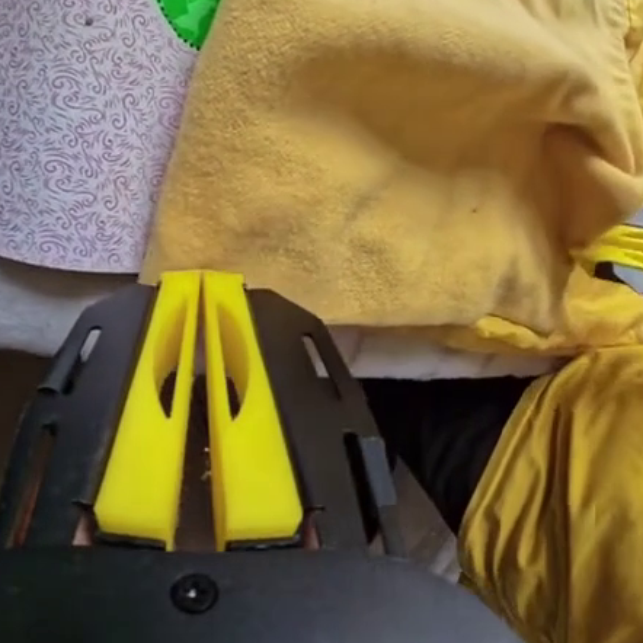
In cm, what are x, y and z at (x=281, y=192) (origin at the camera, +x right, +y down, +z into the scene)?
(-1.4, -4.8, 15.1)

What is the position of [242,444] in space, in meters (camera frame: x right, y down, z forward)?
(-0.014, 0.023, 0.076)

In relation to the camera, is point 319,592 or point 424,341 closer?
point 319,592

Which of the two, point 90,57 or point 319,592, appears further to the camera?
point 90,57

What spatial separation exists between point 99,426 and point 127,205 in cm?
11.1

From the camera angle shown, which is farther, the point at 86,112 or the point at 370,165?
the point at 370,165

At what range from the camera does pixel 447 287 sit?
8.35 inches

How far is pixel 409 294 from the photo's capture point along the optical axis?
20.0 cm

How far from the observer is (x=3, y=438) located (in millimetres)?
817

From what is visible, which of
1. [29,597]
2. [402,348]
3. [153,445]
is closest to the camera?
[29,597]

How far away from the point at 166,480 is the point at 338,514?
31mm

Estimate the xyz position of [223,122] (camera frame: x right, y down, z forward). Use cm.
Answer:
(-3.2, -7.1, 13.4)

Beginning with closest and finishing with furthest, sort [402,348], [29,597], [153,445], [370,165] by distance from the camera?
[29,597] < [153,445] < [370,165] < [402,348]

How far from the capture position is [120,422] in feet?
0.231

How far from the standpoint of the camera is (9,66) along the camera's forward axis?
0.107m

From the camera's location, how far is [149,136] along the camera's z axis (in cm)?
14.4

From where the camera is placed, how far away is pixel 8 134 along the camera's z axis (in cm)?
11.5

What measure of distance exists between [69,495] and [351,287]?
0.147 meters

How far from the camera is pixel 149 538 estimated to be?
5.8 cm

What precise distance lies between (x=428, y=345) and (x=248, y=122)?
0.174 meters

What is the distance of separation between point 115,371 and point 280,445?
0.038 meters

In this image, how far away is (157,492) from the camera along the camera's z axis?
0.207 ft
